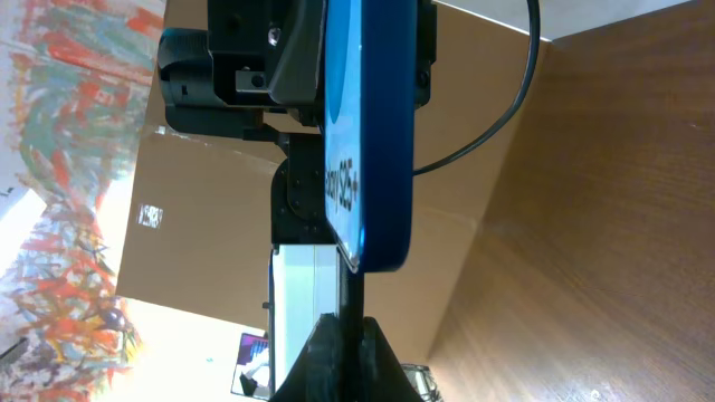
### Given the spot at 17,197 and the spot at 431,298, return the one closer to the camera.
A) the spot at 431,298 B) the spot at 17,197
A)

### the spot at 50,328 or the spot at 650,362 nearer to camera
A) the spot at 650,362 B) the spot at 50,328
A)

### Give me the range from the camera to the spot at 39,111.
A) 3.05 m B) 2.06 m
B)

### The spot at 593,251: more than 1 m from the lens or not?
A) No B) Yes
A)

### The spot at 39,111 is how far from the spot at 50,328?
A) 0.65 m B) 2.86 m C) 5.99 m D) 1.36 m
D)

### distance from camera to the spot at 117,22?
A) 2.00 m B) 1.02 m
A)

